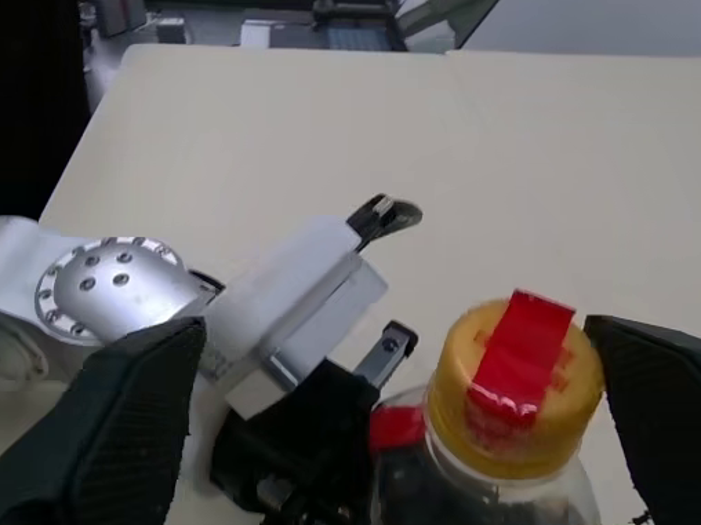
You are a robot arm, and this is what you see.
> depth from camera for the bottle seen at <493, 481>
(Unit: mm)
99 millimetres.
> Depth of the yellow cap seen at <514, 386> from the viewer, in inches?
3.6 inches.
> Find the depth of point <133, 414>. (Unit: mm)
70 millimetres.
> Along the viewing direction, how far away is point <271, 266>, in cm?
14.5 centimetres.
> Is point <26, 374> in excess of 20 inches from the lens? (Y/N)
N.
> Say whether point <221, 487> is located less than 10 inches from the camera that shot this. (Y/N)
Y.
